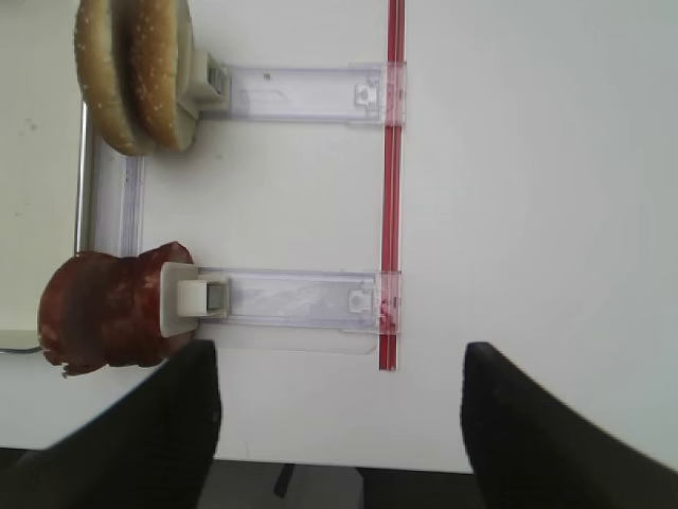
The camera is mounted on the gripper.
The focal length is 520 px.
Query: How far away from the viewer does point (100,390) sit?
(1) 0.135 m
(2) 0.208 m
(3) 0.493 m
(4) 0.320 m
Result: 4
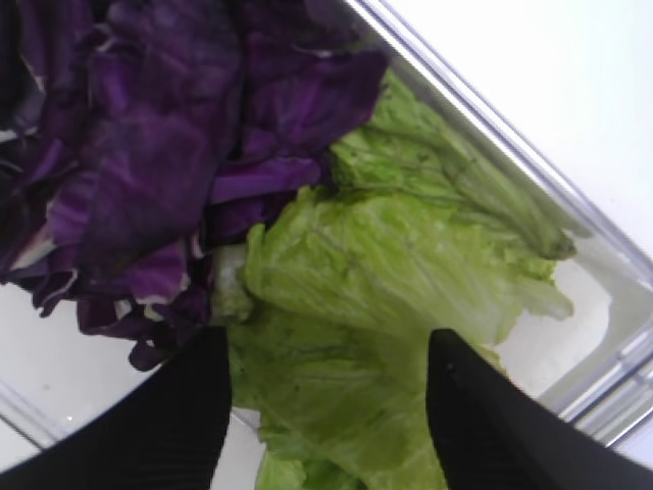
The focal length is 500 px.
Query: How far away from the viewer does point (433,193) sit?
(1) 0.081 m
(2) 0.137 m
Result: 2
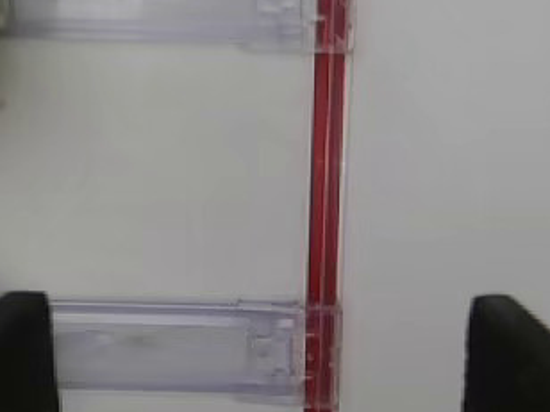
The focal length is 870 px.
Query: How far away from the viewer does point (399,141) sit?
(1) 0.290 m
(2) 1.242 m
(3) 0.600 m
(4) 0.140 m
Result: 1
